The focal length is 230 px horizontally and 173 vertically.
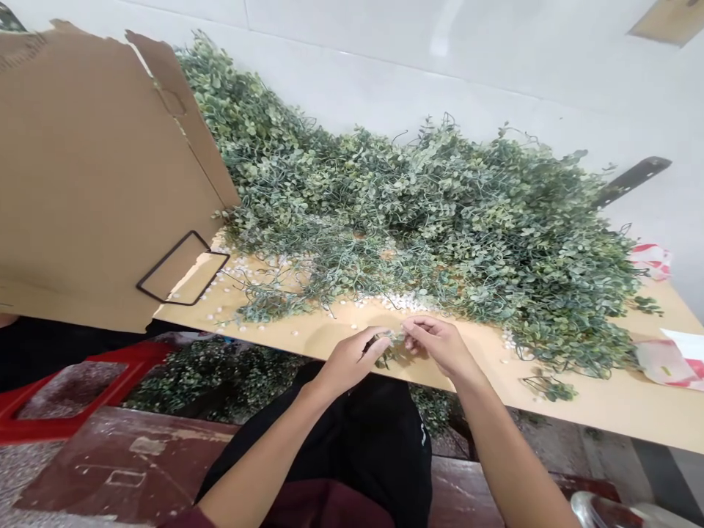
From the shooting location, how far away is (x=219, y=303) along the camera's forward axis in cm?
42.3

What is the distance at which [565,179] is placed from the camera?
0.45 m

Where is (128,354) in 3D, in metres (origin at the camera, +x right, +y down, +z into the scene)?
(-0.922, 0.496, 0.997)

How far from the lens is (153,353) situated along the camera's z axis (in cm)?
99.8

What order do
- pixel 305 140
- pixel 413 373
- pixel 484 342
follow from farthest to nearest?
pixel 305 140
pixel 484 342
pixel 413 373

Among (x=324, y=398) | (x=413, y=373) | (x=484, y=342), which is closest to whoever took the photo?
(x=324, y=398)

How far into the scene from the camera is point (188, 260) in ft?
1.48

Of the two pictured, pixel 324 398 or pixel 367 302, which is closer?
pixel 324 398

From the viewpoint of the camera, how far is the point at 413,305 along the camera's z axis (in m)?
0.46

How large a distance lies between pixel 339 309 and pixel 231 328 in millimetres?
185

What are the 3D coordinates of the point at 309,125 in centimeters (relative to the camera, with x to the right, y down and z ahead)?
(-9.9, -43.2, 55.5)

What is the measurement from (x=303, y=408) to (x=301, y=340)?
121mm

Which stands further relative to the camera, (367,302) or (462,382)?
(367,302)

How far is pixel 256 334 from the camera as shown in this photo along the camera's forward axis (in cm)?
39.4

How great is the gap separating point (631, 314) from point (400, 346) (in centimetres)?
63.6

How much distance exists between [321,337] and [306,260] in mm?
209

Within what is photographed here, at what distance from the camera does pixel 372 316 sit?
43.3cm

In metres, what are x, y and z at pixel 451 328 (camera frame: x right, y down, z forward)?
(0.158, 0.136, 0.361)

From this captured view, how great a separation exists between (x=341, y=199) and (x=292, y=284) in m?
0.29

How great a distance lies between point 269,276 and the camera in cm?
46.8

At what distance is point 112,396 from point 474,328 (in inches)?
46.01

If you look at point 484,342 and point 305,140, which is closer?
point 484,342

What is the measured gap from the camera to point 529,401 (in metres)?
0.37
